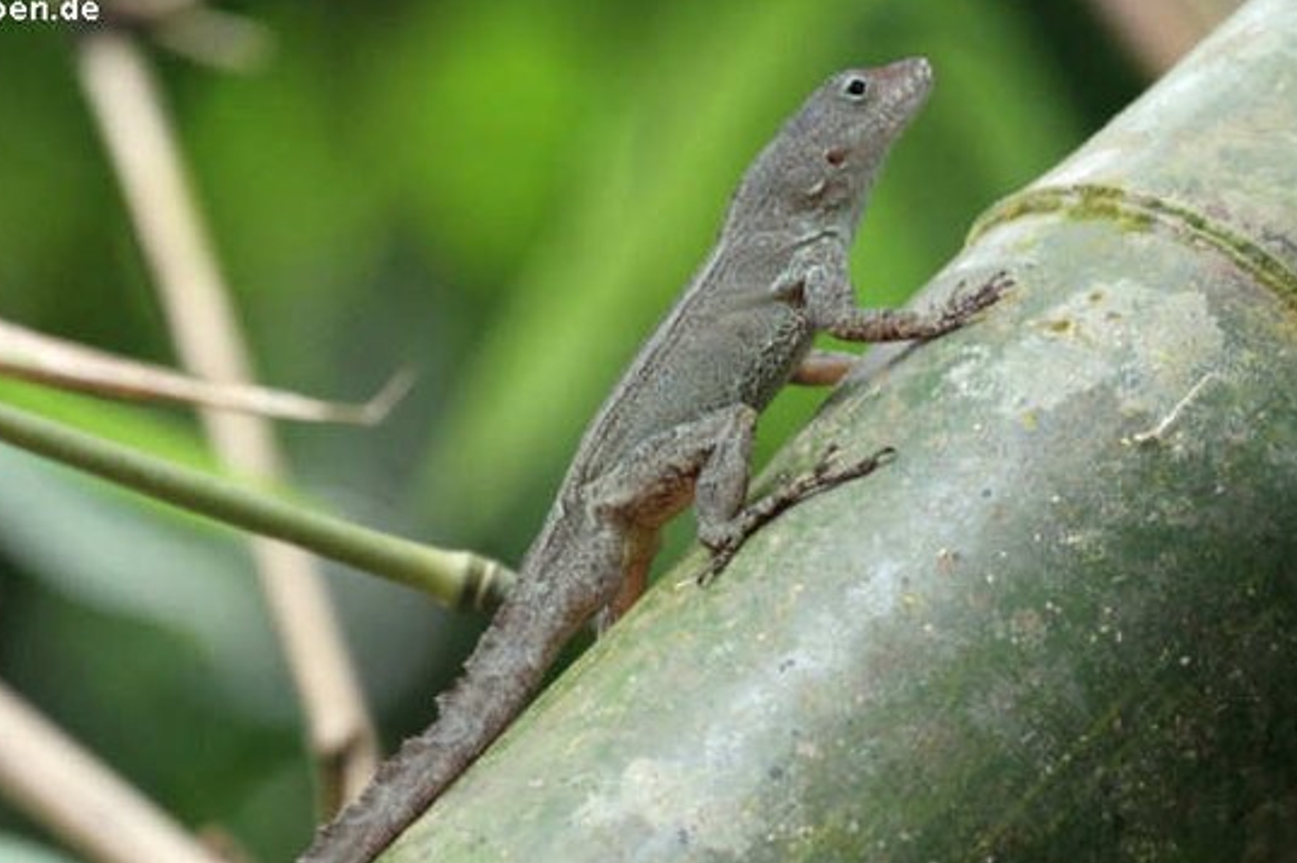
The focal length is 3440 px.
Q1. Looking at the thin twig @ (225,357), how wide is it in mm?
A1. 9 mm

